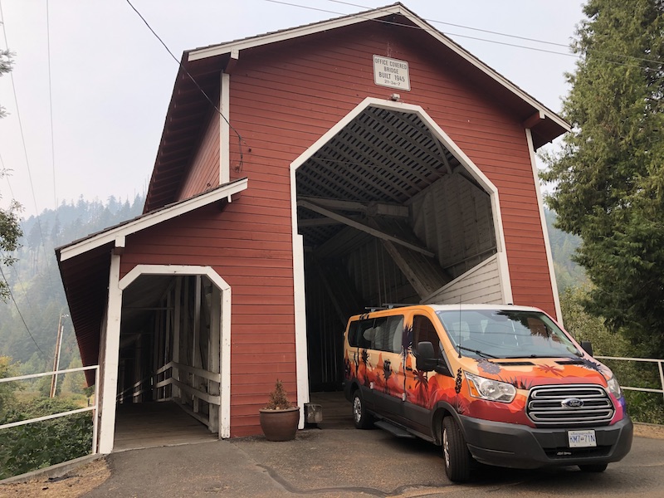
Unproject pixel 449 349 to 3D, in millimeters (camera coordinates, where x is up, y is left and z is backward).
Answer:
(-1101, -1293, -5488)

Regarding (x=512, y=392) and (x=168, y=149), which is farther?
(x=168, y=149)

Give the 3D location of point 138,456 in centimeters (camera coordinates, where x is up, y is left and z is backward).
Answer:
(-278, 260, -670)

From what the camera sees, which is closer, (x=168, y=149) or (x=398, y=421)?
(x=398, y=421)

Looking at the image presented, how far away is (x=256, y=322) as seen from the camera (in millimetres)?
8234

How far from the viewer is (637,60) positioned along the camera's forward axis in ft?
46.7

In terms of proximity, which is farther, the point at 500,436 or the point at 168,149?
the point at 168,149

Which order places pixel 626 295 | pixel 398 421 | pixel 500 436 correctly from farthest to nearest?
pixel 626 295, pixel 398 421, pixel 500 436

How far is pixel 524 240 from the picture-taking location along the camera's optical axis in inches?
420

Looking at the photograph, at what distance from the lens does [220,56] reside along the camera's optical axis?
8883mm

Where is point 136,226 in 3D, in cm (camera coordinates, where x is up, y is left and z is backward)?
(34, 287, -732)

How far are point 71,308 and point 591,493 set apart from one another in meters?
10.0

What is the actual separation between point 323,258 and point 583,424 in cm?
1663

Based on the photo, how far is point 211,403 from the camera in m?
8.32

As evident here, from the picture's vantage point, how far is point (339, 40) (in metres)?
10.4

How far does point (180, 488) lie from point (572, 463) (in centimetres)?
382

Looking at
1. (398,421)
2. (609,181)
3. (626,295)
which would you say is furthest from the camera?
(609,181)

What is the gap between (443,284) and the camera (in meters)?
13.7

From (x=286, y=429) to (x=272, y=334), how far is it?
1.59m

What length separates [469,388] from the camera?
490 cm

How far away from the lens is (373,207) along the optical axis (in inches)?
604

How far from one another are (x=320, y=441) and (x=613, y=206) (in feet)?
39.3

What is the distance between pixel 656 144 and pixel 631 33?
3849mm
